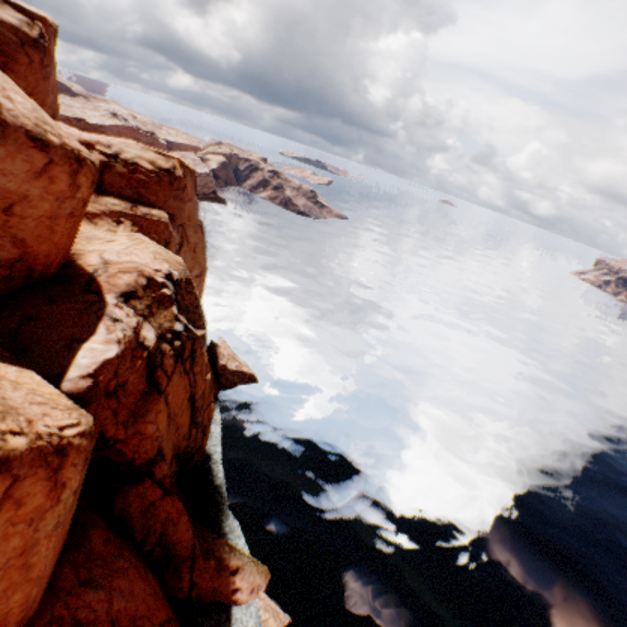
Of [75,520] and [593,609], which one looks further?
[593,609]

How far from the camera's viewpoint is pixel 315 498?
4003 centimetres

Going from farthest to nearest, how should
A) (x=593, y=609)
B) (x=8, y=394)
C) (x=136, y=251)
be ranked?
(x=593, y=609)
(x=136, y=251)
(x=8, y=394)

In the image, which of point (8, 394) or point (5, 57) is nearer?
point (8, 394)

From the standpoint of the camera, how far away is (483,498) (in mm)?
46351

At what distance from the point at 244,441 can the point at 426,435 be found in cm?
2090

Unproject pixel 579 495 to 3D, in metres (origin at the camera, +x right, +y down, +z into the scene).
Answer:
(28.55, 19.24, 51.62)

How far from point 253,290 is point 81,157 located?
4995cm

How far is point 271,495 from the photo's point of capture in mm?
38941

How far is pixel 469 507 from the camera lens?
1757 inches

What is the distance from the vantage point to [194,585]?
2857cm

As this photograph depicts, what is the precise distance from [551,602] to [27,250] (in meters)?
43.0

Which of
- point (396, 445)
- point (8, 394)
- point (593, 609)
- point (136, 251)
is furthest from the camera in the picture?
point (396, 445)

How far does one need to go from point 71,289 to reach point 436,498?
34.8 meters

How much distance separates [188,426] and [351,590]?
603 inches

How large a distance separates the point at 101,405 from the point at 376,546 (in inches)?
933

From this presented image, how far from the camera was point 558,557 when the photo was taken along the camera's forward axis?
1657 inches

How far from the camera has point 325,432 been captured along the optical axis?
48.4 m

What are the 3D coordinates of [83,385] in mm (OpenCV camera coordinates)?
(-10408, 3193, 22998)

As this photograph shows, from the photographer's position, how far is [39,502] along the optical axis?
61.5ft

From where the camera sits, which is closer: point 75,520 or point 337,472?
point 75,520

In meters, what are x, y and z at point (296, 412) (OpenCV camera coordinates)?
(-1.48, 9.88, 50.05)

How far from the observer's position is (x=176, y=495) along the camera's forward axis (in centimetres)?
2924
